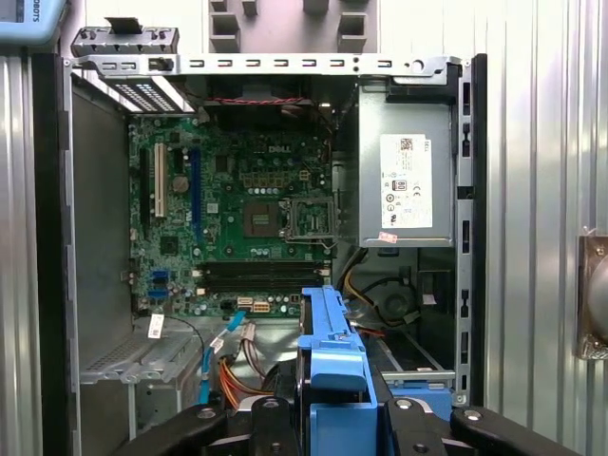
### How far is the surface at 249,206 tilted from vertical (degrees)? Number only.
83

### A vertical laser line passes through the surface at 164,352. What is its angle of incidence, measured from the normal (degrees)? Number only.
90

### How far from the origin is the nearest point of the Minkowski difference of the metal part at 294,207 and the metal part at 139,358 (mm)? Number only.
148

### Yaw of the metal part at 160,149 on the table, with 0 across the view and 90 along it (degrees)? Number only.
90

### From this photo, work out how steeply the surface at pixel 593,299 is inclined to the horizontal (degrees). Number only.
71

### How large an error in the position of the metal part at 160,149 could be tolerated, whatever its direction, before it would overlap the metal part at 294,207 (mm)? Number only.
133

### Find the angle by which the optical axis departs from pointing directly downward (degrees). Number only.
3

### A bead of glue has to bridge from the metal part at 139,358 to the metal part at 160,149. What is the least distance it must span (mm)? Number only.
131

